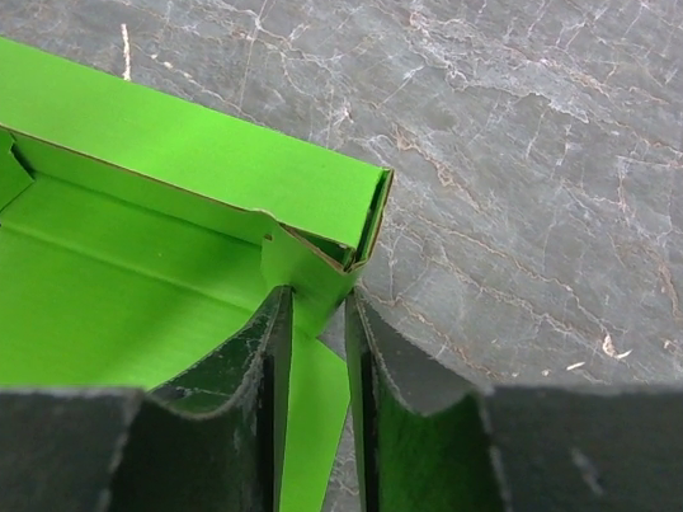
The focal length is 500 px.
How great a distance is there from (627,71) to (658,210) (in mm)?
75

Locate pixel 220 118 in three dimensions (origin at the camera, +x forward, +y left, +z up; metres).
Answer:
(0.114, 0.028, 0.032)

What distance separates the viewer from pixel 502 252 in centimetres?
20.5

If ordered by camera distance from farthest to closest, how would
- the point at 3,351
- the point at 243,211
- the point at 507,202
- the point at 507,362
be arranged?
1. the point at 507,202
2. the point at 507,362
3. the point at 3,351
4. the point at 243,211

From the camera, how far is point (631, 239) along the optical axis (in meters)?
0.22

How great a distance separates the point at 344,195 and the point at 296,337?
0.263ft

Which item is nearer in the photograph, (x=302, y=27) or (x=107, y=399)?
(x=107, y=399)

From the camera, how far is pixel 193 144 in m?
0.11

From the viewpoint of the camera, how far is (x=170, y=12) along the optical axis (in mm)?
212

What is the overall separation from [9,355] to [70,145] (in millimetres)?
94

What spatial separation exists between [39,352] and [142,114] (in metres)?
0.10

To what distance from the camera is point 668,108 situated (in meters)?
0.24

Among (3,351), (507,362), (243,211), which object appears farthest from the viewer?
(507,362)

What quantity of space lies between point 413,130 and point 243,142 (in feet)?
0.39

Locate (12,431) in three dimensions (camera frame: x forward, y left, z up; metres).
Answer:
(0.032, 0.022, -0.012)

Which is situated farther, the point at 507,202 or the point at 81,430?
the point at 507,202

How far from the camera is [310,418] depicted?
6.74 inches

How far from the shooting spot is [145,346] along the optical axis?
16.9 cm

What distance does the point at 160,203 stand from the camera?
17.1 cm

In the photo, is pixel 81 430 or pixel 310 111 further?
pixel 310 111

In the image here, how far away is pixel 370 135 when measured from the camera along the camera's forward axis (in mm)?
211

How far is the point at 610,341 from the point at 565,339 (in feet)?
0.06

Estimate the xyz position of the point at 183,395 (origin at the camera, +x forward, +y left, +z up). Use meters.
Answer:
(0.073, 0.023, -0.021)
